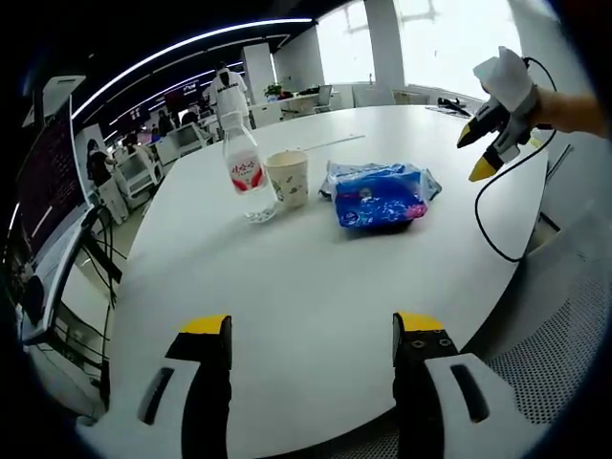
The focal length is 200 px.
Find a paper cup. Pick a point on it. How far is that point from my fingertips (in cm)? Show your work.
Where the fingertips would meet: at (308, 305), depth ≈ 12.4 cm
Paper cup: at (288, 166), depth ≈ 28.3 cm
Ahead = object depth − fingertip depth = 28.3 − 12.4 = 15.9 cm
Right of the fingertips ≈ -3.2 cm
Down from the fingertips ≈ -13.8 cm
Distance = √(ahead² + right² + down²) = √(15.9² + (-3.2)² + (-13.8)²) = 21.3 cm
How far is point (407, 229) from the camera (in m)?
0.263
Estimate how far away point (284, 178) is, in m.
0.297
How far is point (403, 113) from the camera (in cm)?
93.2
